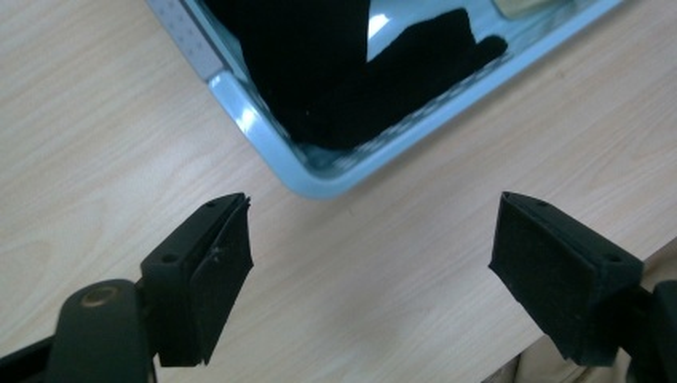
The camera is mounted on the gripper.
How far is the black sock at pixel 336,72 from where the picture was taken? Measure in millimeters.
About 210 mm.
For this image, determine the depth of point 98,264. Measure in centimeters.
About 21.4 cm.
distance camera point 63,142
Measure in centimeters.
About 20.5 cm.
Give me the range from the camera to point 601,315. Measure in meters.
About 0.065 m.
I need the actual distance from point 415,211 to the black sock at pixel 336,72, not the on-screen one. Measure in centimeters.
About 10.4 cm.
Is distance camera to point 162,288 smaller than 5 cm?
No.
